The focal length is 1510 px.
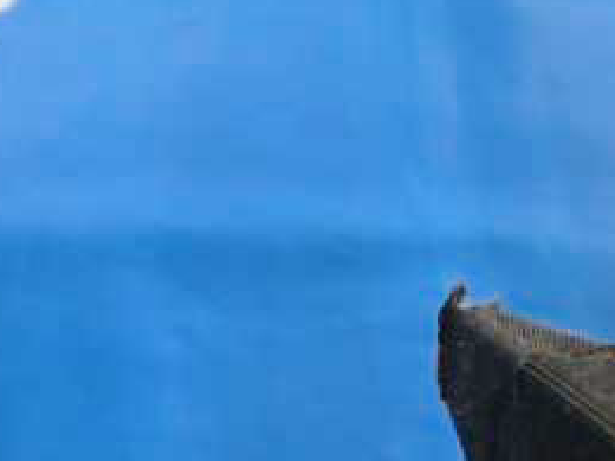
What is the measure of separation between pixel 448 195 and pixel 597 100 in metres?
0.059

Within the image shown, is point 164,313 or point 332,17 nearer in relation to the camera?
point 164,313

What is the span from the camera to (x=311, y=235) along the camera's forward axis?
43.1cm

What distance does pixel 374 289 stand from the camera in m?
0.422

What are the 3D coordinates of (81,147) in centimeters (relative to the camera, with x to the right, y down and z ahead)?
(-6.7, -2.5, 44.3)

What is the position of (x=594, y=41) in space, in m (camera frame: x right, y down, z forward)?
(0.088, -0.058, 0.478)

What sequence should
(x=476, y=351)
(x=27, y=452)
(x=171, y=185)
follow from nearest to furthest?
(x=476, y=351)
(x=27, y=452)
(x=171, y=185)

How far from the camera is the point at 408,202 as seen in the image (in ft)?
1.443

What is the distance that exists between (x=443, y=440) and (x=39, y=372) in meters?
0.109

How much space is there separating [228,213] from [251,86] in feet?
0.157

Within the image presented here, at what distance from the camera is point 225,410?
39.8 cm

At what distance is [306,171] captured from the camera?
44.3cm

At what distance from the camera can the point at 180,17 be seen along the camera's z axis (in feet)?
1.555

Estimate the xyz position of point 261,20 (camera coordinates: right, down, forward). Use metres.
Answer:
(-0.015, -0.066, 0.475)

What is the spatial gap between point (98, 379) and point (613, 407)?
0.951ft

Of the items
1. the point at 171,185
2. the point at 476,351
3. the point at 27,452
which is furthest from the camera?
the point at 171,185

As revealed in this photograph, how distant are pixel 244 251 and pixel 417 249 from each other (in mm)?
49

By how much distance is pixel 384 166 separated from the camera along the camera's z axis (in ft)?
1.464

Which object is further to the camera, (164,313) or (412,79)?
(412,79)

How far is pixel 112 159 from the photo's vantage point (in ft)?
1.450

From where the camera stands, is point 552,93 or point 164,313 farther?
point 552,93

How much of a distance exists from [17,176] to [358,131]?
102 mm

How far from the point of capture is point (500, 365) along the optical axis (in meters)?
0.145
